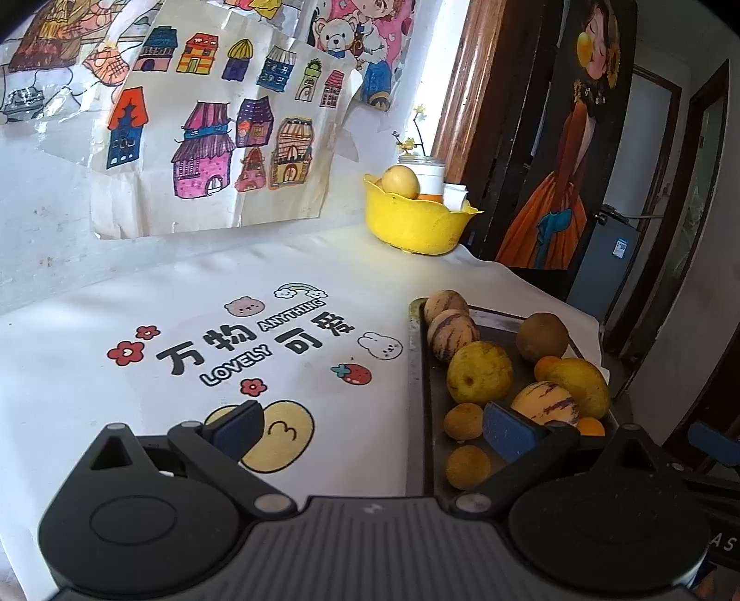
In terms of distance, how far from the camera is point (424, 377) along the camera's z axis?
0.260 meters

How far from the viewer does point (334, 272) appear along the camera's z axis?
42.5 cm

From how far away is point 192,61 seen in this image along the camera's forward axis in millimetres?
230

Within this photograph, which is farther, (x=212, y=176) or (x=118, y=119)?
(x=212, y=176)

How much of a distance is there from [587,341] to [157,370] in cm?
52.0

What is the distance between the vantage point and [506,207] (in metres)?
0.853

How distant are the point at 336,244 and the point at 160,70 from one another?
14.20 inches

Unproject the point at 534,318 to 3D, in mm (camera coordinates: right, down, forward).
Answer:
(166, -3, 330)

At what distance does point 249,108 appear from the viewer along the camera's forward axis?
32.1cm

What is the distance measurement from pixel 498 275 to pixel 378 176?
295 millimetres

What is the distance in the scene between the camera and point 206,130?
29.6cm

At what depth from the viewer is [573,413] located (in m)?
0.201

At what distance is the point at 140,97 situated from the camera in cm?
21.2

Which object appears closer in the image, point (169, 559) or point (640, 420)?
point (169, 559)

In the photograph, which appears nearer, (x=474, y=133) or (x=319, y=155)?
(x=319, y=155)

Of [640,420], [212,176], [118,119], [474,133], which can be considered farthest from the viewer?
[640,420]

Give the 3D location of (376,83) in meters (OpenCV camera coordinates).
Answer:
(0.003, -0.406, 0.484)

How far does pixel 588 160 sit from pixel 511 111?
0.527 m

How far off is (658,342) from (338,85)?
1.646 metres

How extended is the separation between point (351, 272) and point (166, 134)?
282mm

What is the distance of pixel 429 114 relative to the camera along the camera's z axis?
0.593 m

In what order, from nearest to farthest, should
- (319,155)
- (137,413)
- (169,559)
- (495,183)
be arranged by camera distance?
(169,559), (137,413), (319,155), (495,183)

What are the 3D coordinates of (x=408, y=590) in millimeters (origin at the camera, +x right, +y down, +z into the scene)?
(5, 39, 38)
